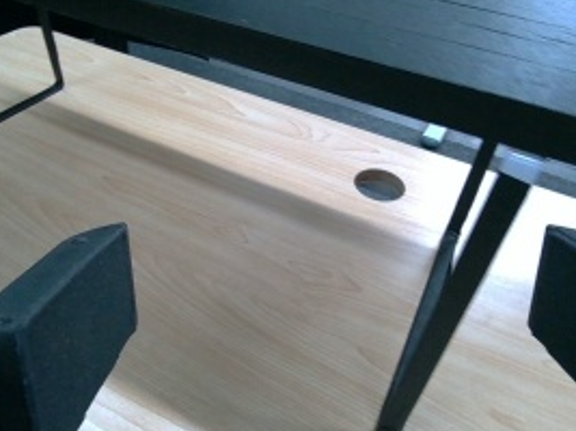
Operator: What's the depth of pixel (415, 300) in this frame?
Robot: 0.356 metres.
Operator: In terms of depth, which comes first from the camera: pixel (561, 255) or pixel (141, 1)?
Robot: Pixel (561, 255).
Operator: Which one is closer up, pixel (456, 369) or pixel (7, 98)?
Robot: Pixel (456, 369).
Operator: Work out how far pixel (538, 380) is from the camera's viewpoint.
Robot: 0.314 metres.
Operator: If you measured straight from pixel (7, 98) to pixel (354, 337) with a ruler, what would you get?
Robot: 0.458 metres.
